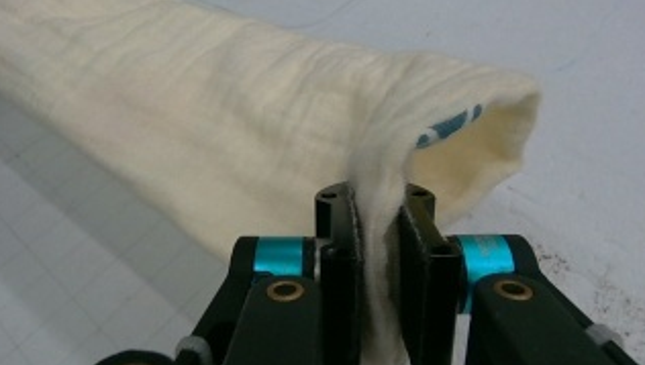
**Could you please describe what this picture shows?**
A black gripper with shiny blue bands is pinching a cream-coloured cloth above a pale surface, part of which is marked with a grid.

**Which of the spot at pixel column 629, row 176 and the spot at pixel column 627, row 282 is at the greater distance from the camera? Reply in plain English.**
Comparing how far the spot at pixel column 629, row 176 and the spot at pixel column 627, row 282 are from the camera, the farther is the spot at pixel column 629, row 176.

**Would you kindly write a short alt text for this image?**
Close-up of black gripper jaws holding a fold of cream fabric.

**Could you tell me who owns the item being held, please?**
I'm sorry, but the photo doesn't show who owns it.

**Has the cloth seen at column 199, row 102 got more than 7 cm of space between it and the camera? Answer yes or no.**
yes

